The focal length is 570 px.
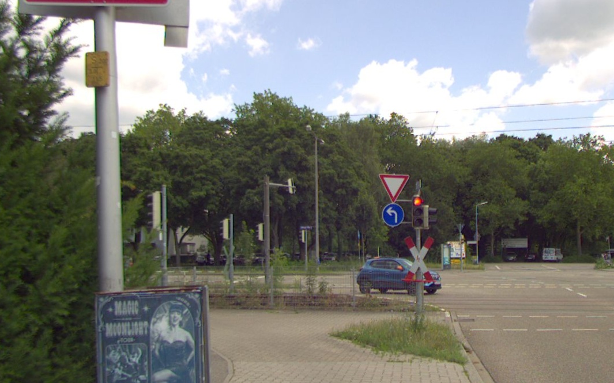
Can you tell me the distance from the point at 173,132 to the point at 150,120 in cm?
739

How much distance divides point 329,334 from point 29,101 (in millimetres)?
8620

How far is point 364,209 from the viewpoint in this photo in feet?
170

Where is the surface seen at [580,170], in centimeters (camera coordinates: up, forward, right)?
(266, 7380, 3609)

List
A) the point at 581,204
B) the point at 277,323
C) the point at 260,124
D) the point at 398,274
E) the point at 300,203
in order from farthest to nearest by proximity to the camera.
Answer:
the point at 581,204 → the point at 260,124 → the point at 300,203 → the point at 398,274 → the point at 277,323

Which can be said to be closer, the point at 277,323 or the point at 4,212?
the point at 4,212

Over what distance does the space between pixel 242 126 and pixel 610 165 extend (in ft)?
159

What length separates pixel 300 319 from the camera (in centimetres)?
1419

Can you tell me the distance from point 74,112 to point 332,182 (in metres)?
53.1

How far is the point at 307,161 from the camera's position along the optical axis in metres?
53.2

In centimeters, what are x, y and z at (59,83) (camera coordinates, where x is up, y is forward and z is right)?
(63, 367, -150)

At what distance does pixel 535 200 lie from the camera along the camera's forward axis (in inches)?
3082

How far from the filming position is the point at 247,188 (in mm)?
53659

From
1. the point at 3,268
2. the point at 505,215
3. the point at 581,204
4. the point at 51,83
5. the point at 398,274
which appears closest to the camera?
the point at 3,268

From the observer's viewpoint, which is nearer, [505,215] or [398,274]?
[398,274]

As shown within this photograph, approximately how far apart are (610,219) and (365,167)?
3718 centimetres

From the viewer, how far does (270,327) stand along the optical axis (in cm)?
1239

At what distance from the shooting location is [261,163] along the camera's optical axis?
2114 inches

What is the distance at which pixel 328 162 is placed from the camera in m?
57.1

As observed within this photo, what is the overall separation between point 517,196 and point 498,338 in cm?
6853

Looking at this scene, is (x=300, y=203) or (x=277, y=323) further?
(x=300, y=203)

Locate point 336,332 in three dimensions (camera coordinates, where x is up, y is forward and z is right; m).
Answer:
(-2.65, 10.99, 0.59)

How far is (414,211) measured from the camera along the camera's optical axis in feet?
231
